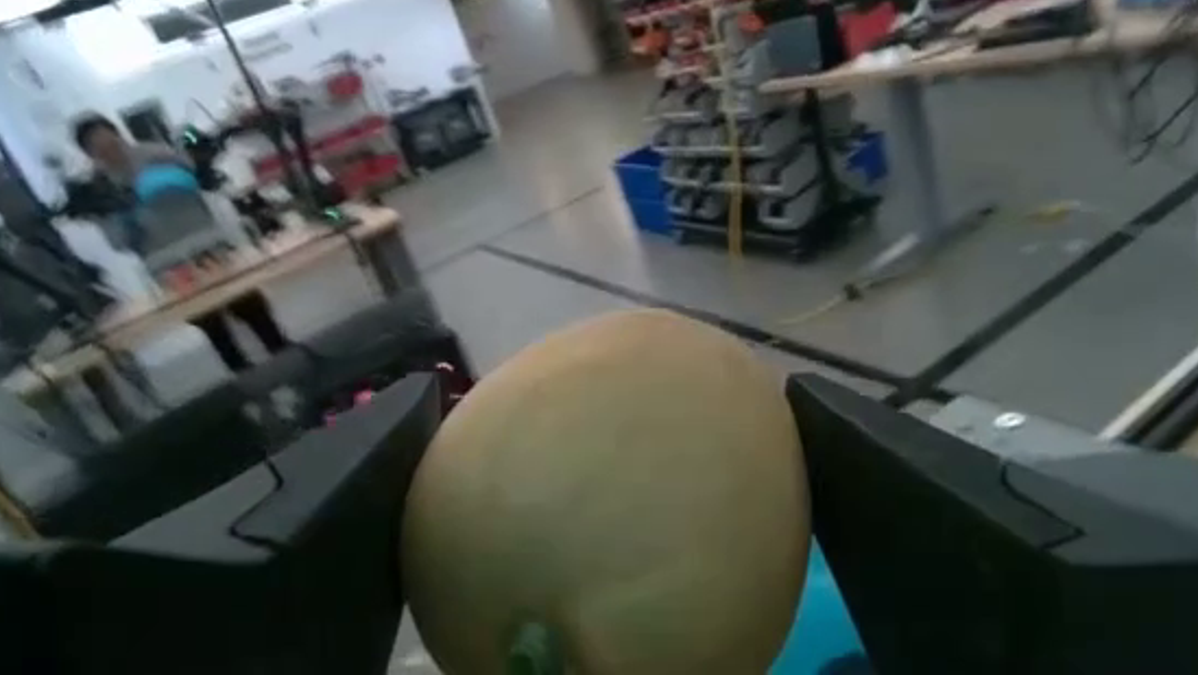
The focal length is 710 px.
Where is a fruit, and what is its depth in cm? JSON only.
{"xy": [605, 545], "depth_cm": 7.3}
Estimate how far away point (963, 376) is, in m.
1.997
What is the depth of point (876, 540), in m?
0.083
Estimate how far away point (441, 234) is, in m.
4.997
